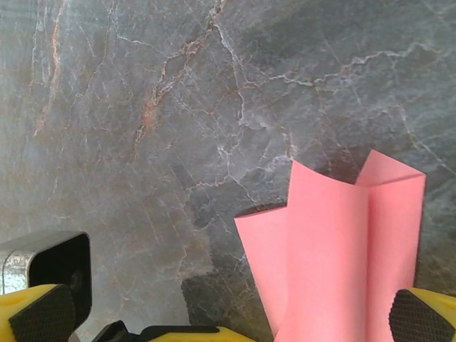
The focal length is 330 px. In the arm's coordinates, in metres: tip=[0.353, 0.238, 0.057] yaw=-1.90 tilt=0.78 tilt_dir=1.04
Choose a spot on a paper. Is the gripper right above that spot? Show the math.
Paper: pixel (317, 308)
Spot straight below the gripper: (294, 258)
Error right in the image ≈ 0.012 m
Error up in the image ≈ -0.014 m
Image right, in the arm's axes = (cos(yaw), sin(yaw)) = (cos(-1.90), sin(-1.90)) = (-0.323, -0.946)
Image up, in the arm's axes = (-sin(yaw), cos(yaw)) = (0.946, -0.323)
Move = error right · image right + error up · image up = 0.012 · (-0.323, -0.946) + (-0.014) · (0.946, -0.323) = (-0.017, -0.007) m
Target = tip + move = (0.353, 0.238) + (-0.017, -0.007) = (0.336, 0.231) m
Distance to move = √((-0.017)² + (-0.007)²) = 0.018 m
Lined up (within 0.02 m)? 0.018 < 0.02, so yes
